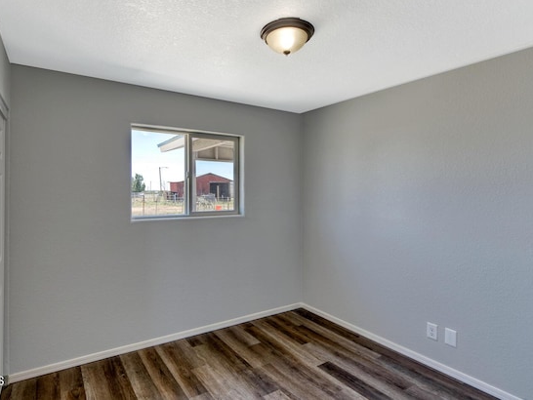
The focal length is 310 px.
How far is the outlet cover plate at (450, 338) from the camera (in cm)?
240.0
